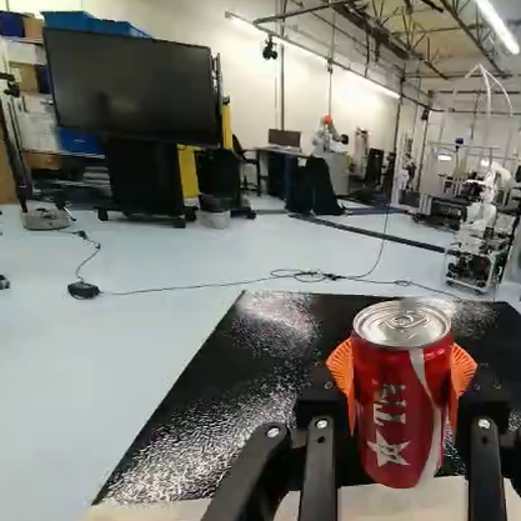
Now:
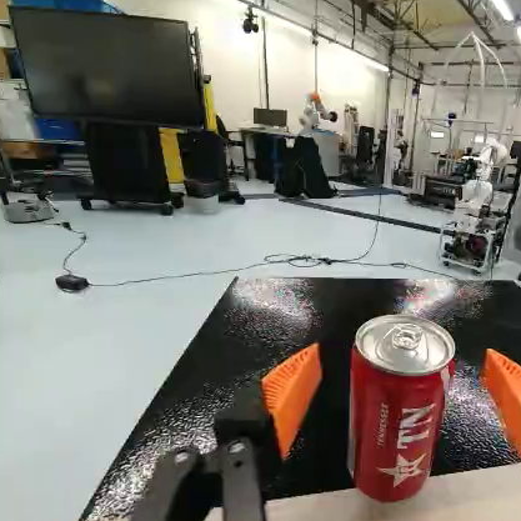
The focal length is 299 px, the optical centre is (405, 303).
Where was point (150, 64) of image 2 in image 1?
[173, 86]
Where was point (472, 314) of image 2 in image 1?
[471, 333]
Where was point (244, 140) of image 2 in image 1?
[258, 158]
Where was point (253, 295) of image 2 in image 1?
[258, 307]
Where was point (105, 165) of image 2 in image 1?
[123, 178]
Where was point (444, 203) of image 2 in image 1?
[449, 223]
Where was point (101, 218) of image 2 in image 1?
[116, 228]
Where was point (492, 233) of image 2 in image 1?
[496, 254]
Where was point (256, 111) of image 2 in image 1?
[271, 132]
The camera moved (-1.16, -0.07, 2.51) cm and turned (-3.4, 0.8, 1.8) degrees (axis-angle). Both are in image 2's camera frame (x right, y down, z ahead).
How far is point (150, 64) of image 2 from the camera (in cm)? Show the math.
Same point in image 1: (173, 86)
Lens distortion: too large to triangulate
Depth by eye ≈ 254.5 cm
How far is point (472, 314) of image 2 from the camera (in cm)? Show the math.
Same point in image 1: (471, 333)
Lens distortion: small
Without the rotation = (471, 333) rotated by (3.4, -0.8, -1.8) degrees = (467, 313)
Disparity in x = 467 - 472 = -5 px, too small to triangulate
Depth by eye ≈ 44.7 cm
